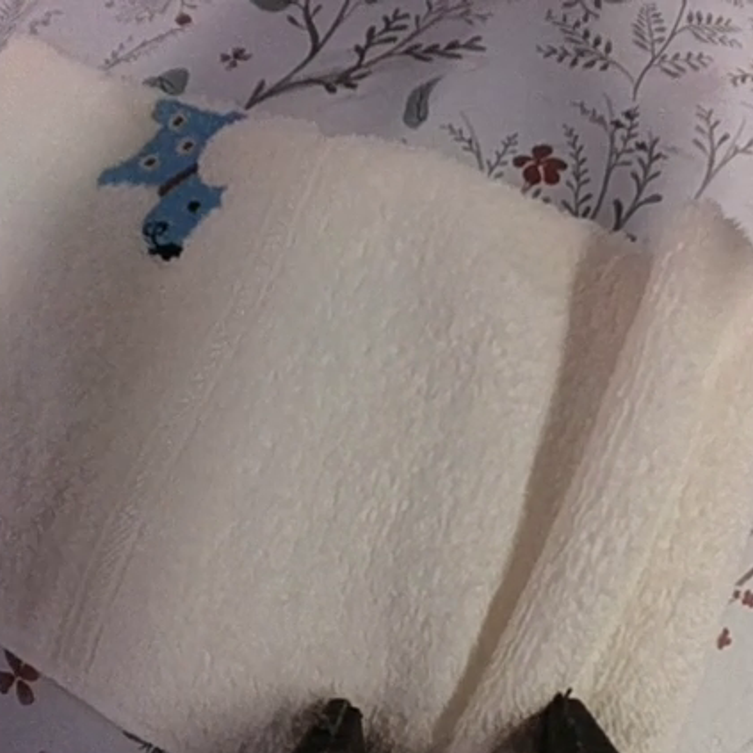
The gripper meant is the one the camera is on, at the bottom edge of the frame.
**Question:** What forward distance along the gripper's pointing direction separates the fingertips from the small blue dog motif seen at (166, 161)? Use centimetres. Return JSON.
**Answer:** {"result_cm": 7.4}

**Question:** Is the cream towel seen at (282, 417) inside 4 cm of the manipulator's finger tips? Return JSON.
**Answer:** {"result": false}

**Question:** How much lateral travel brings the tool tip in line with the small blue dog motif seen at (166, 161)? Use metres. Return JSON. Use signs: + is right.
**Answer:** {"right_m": -0.068}

